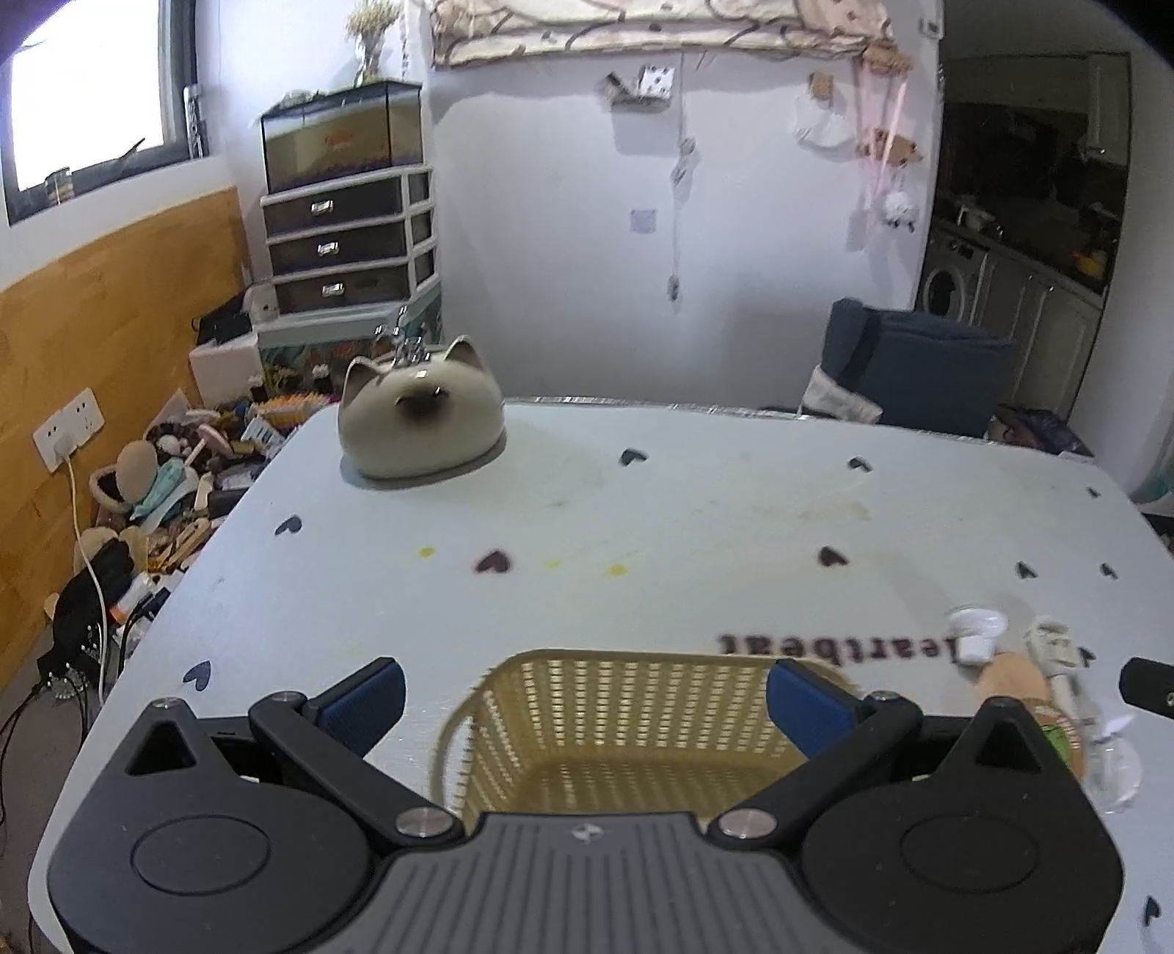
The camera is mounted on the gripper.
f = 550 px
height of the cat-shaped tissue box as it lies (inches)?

4.2

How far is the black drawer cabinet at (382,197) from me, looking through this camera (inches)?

34.6

